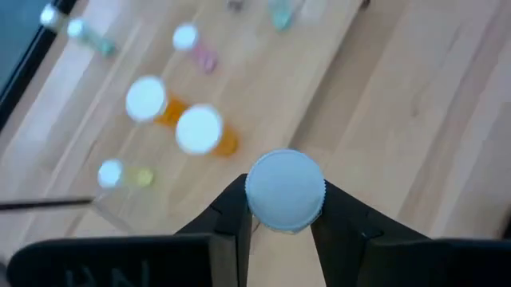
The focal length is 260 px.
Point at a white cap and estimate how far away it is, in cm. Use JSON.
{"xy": [284, 183], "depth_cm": 8.6}
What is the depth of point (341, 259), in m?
0.071
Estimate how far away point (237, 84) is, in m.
0.316
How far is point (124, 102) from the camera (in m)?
0.404
